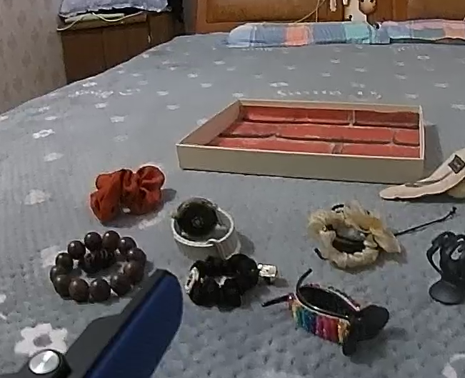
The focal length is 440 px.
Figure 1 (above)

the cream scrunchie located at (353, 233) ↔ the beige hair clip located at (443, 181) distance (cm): 14.2
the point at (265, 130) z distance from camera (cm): 72.4
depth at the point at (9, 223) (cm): 49.8
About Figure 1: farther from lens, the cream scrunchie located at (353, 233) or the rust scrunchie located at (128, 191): rust scrunchie
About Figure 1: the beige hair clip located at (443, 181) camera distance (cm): 44.5
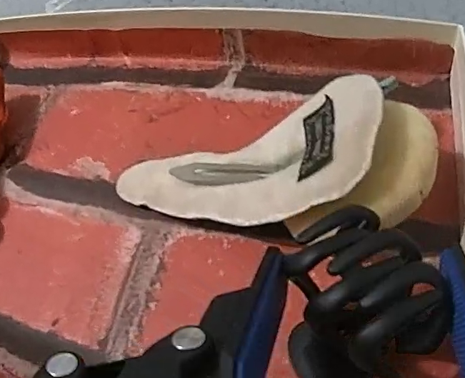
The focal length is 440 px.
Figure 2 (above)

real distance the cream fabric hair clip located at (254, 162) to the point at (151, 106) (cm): 8.5
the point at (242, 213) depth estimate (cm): 15.8
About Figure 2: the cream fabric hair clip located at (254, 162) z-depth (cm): 16.8
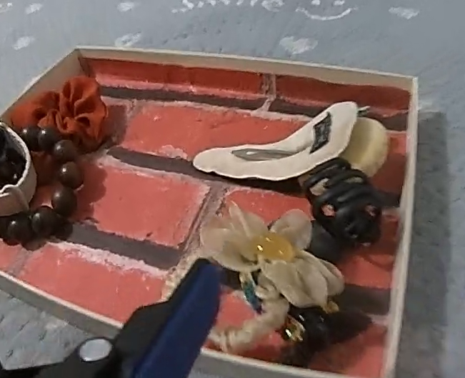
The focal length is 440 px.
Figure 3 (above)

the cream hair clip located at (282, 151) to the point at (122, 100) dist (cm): 17.6
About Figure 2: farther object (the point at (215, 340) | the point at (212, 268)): point at (212, 268)
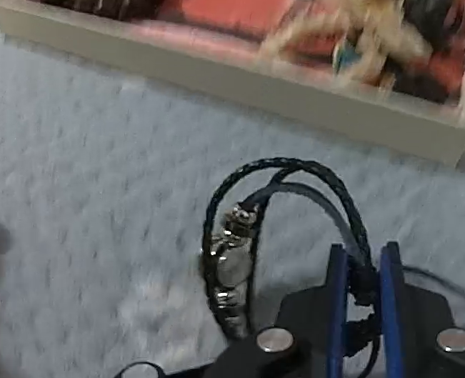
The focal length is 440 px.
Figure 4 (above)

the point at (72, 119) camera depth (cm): 23.2
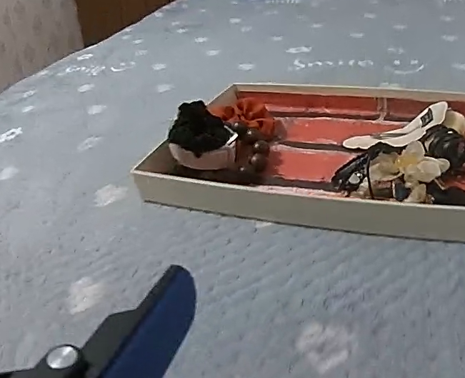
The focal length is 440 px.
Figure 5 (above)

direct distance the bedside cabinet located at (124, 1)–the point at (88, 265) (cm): 184.7
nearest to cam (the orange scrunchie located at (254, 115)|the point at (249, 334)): point at (249, 334)
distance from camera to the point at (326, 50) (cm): 81.1
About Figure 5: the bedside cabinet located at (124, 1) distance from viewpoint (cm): 192.1
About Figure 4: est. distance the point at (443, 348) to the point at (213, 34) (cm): 24.1
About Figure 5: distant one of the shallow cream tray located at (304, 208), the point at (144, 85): point at (144, 85)
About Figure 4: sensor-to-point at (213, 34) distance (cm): 26.8
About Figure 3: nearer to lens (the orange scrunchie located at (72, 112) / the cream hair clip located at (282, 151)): cream hair clip
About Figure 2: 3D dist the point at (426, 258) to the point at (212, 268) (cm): 7.8
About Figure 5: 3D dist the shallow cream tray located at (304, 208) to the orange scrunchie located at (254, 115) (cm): 19.3
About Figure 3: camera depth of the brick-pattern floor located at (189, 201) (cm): 28.9
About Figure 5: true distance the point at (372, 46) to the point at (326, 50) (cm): 9.0
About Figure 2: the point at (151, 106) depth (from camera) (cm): 22.8
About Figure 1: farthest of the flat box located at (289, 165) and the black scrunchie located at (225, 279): flat box
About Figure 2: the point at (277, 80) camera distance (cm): 22.1
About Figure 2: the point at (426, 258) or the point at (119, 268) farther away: point at (119, 268)
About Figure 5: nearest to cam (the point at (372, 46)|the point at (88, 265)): point at (88, 265)
